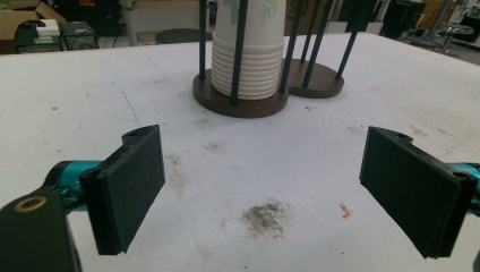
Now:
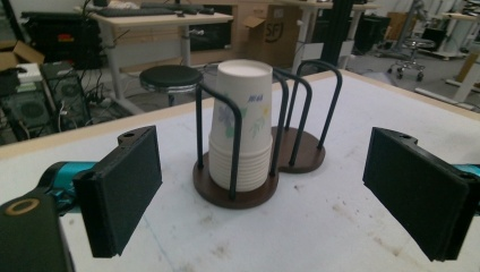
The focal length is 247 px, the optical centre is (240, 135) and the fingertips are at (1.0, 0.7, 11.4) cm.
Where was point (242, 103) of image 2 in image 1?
out of view
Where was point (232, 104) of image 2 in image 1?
out of view
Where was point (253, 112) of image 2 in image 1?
out of view
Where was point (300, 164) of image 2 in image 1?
[314, 88]
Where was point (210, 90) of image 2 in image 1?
out of view
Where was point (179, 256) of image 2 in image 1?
[166, 147]
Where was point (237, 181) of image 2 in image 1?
[239, 84]
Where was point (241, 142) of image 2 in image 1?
[246, 29]
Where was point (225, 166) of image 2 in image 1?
[227, 63]
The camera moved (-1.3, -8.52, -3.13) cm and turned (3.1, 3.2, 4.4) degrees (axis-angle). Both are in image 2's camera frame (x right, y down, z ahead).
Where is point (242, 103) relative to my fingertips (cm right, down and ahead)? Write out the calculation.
Same point in image 1: out of view, so can't triangulate
Depth ≈ 22.8 cm
Right of the camera = (x - centre x) · depth / focal length = (242 - 240) · 22.8 / 247 = 0.2 cm
Down from the camera = (y - centre y) · depth / focal length = (103 - 135) · 22.8 / 247 = -3.0 cm
From the fingertips = (right, down, depth) - fingertips = (0.2, -3.0, 22.8) - (1.0, 0.7, 11.4) = (-0.8, -3.7, 11.4) cm
If I closed now, would that point be between the fingertips? no
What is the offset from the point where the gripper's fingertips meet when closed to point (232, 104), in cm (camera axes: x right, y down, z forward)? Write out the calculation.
Same point in image 1: out of view, so can't triangulate
Depth ≈ 21.0 cm
Right of the camera = (x - centre x) · depth / focal length = (232 - 240) · 21.0 / 247 = -0.7 cm
Down from the camera = (y - centre y) · depth / focal length = (104 - 135) · 21.0 / 247 = -2.6 cm
From the fingertips = (right, down, depth) - fingertips = (-0.7, -2.6, 21.0) - (1.0, 0.7, 11.4) = (-1.7, -3.3, 9.6) cm
If I closed now, would that point be between the fingertips? no
